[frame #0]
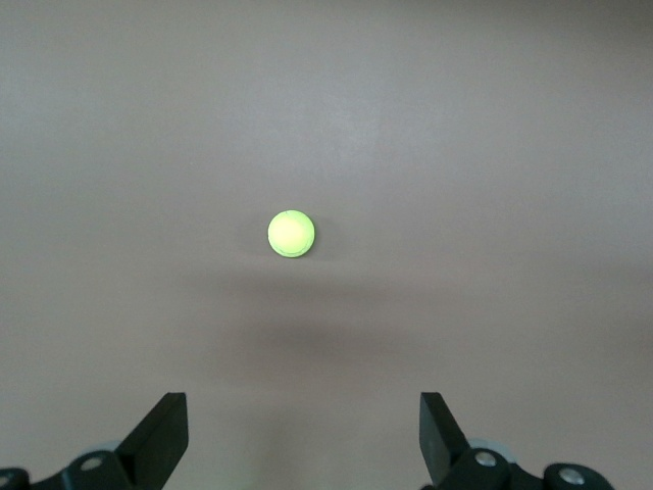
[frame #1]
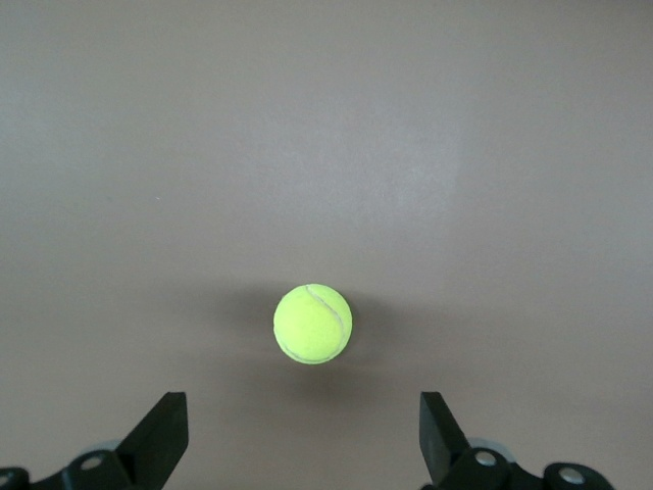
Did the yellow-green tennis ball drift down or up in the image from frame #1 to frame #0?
Up.
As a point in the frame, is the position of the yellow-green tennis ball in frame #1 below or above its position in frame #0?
Below.
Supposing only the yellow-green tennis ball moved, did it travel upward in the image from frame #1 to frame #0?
Yes.
